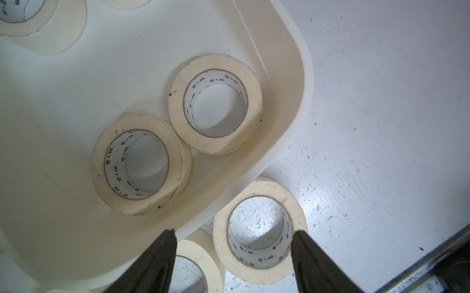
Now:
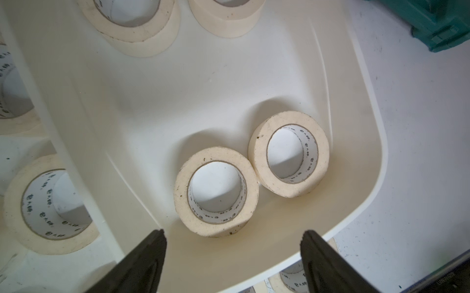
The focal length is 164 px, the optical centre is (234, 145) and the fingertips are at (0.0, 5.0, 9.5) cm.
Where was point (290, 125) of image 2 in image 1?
[210, 73]
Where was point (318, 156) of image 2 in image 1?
[248, 98]
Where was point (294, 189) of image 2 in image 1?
[224, 142]
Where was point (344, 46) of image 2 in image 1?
out of view
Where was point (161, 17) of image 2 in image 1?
[51, 3]
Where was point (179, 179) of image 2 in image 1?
[95, 159]
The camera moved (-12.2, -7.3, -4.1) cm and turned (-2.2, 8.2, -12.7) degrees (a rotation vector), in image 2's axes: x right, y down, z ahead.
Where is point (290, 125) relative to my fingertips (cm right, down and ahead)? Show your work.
Same point in image 1: (210, 73)
Lens distortion: small
Corrected for the turn = (210, 73) rotated by (2.2, -8.2, 12.7) degrees = (203, 57)
Parallax in x = 203 - 290 = -87 px
Pixels from centre = 203 - 234 = -31 px
Depth = (focal length * move right - pixels from centre * move ahead) / parallax = (164 * (-12.2) - (-31) * (-4.1)) / (-87) = (-2000.8 - 127.1) / (-87) = -2127.9 / (-87) = 24.5 cm
Right of the camera ~ 8.4 cm
Down from the camera ~ -2.8 cm
Offset = (right, down, depth) - fingertips = (8.4, -2.8, 24.5) - (0.0, 5.0, 9.5) = (8.4, -7.8, 15.0) cm
Between the fingers? no
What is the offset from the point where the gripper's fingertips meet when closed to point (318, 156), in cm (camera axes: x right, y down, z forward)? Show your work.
Same point in image 1: (248, 98)
Lens distortion: small
Corrected for the turn = (248, 98) rotated by (2.2, -8.2, 12.7) degrees = (235, 93)
Parallax in x = 235 - 318 = -83 px
Pixels from centre = 235 - 234 = 1 px
Depth = (focal length * move right - pixels from centre * move ahead) / parallax = (164 * (-12.2) - 1 * (-4.1)) / (-83) = (-2000.8 - (-4.1)) / (-83) = -1996.7 / (-83) = 24.1 cm
Right of the camera ~ 12.4 cm
Down from the camera ~ 1.4 cm
Offset = (right, down, depth) - fingertips = (12.4, 1.4, 24.1) - (0.0, 5.0, 9.5) = (12.4, -3.6, 14.6) cm
Between the fingers? no
